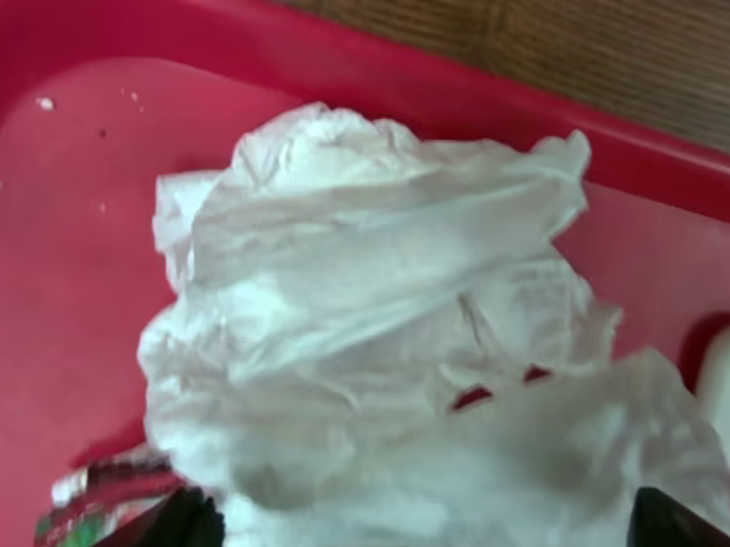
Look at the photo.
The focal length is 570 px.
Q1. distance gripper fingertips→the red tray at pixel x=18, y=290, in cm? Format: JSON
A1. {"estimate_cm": 9.9}

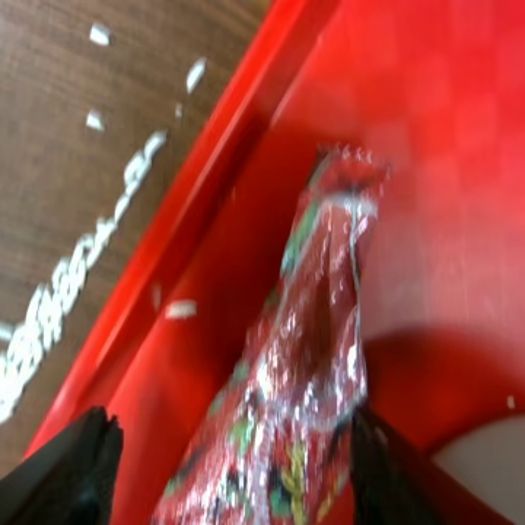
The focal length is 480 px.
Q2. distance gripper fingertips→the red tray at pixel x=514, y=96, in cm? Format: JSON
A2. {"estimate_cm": 11.1}

